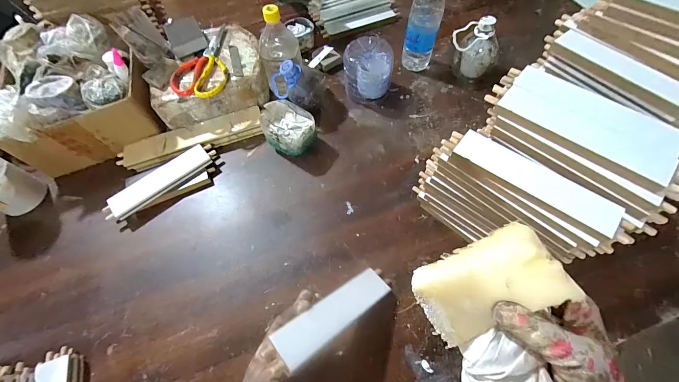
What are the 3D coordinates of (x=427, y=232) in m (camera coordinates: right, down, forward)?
(0.151, 0.071, 0.498)

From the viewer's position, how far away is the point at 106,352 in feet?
1.47

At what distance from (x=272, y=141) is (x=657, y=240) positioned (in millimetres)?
680

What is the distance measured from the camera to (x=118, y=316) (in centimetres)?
47.1

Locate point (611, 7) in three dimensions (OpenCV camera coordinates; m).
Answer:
(0.386, -0.260, 0.411)

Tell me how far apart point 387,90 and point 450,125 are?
163mm

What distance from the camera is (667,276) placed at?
44.8cm

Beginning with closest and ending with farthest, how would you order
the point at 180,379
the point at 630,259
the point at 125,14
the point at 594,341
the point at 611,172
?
1. the point at 594,341
2. the point at 611,172
3. the point at 180,379
4. the point at 630,259
5. the point at 125,14

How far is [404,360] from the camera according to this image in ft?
1.37

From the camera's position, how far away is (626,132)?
35.3cm

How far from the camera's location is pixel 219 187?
57.1cm

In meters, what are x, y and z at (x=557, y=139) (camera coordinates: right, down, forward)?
(0.280, -0.067, 0.373)

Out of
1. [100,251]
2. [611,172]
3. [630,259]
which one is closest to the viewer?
[611,172]

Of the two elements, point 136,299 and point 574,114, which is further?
point 136,299

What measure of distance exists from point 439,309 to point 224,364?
0.36 metres

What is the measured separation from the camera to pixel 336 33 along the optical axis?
2.484ft

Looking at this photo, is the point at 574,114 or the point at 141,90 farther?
the point at 141,90

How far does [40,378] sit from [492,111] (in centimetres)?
72.2

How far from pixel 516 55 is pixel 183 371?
913 mm

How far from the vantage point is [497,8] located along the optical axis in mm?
776

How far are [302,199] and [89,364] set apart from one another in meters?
0.41

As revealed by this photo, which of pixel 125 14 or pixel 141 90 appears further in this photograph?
pixel 125 14

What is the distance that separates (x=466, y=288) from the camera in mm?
210
